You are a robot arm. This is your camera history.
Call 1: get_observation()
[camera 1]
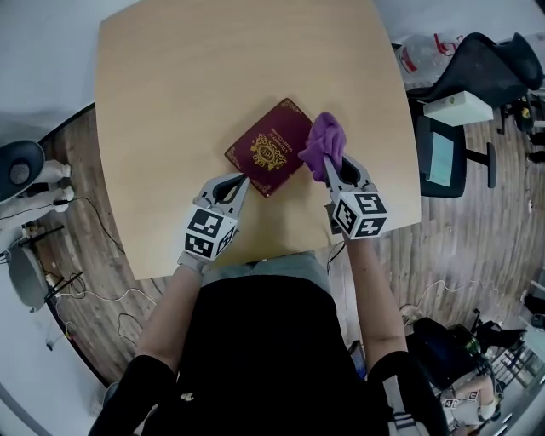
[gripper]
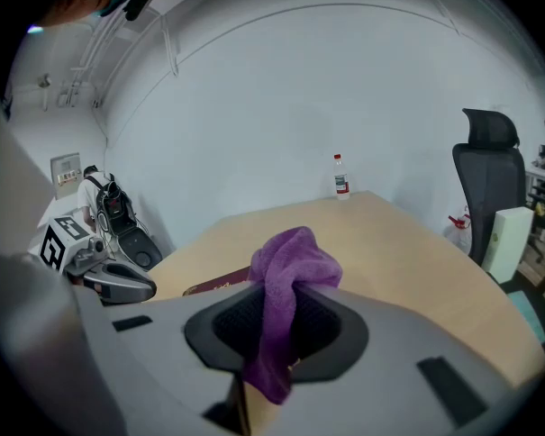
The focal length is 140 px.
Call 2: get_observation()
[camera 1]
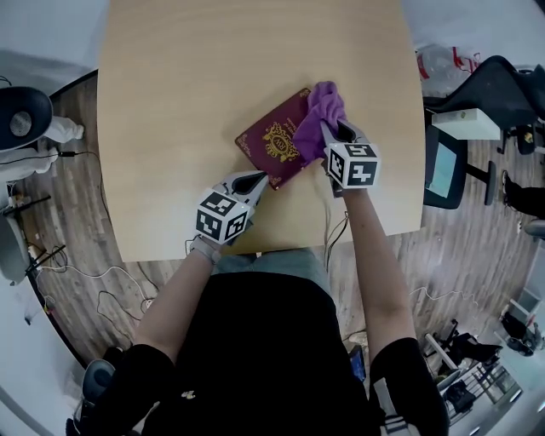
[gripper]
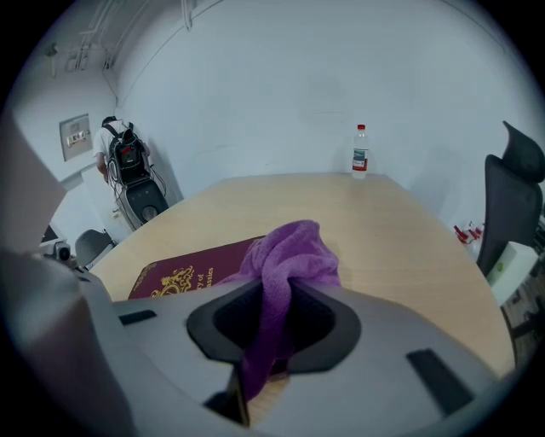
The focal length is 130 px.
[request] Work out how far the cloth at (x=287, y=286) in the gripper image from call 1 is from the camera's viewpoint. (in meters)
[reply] 0.093 meters
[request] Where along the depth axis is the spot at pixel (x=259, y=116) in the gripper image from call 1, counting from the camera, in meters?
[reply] 0.702 meters
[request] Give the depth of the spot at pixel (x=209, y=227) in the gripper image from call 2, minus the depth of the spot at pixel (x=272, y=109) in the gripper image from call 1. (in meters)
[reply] -0.345 meters
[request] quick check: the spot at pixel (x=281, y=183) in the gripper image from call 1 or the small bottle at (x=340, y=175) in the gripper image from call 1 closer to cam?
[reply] The small bottle at (x=340, y=175) in the gripper image from call 1
